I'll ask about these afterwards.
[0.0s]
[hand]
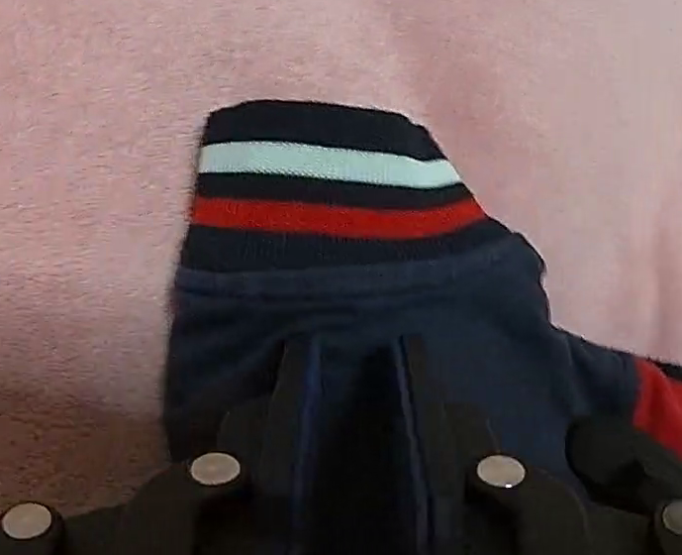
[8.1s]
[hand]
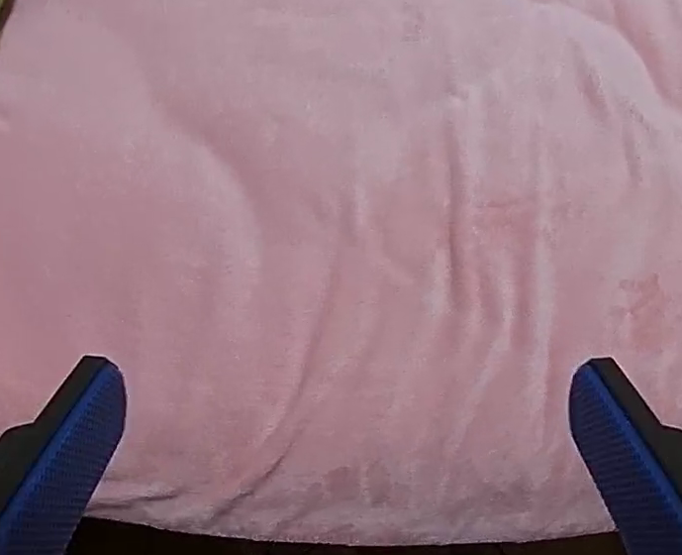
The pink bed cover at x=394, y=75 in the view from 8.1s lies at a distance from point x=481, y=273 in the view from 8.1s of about 7.2 inches.
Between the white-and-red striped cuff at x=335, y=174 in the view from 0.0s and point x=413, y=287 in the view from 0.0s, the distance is 1.4 inches.
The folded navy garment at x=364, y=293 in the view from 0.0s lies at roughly 5.9 inches from the camera.
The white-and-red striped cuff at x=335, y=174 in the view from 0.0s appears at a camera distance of 6.1 inches.
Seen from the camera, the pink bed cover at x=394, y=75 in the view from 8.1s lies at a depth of 19.1 inches.
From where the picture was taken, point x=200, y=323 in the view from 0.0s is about 5.6 inches away.
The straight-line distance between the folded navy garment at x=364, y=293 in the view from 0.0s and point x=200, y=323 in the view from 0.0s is 1.6 inches.
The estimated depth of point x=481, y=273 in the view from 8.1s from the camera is 16.7 inches.
